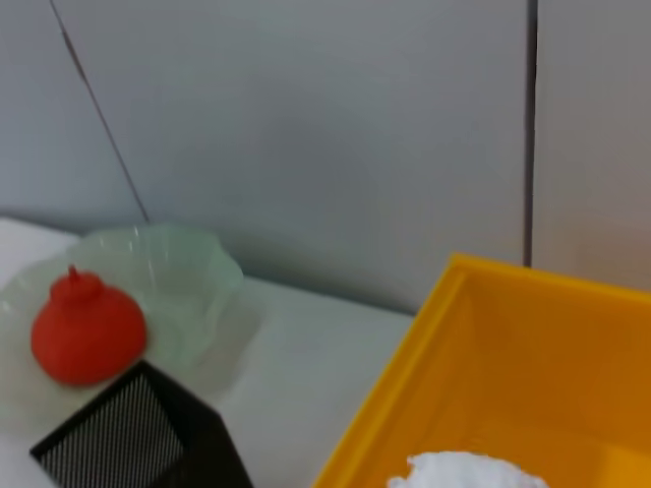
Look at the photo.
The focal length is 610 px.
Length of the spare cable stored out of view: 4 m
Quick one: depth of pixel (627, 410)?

about 366 mm

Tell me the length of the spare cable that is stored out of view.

The spare cable is 4 m long.

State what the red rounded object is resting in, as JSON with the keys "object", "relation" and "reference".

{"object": "red rounded object", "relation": "in", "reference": "pale green translucent bowl"}

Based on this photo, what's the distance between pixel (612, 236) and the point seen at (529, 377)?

about 115 mm

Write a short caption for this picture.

Assorted colourful objects sit on a white surface in front of a pale panelled wall.

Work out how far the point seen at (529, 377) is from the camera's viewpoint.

about 391 mm

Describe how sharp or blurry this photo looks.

The photo looks soft and somewhat blurry overall.

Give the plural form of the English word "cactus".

The plural of "cactus" is "cacti" or "cactuses".

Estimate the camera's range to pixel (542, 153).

about 404 mm

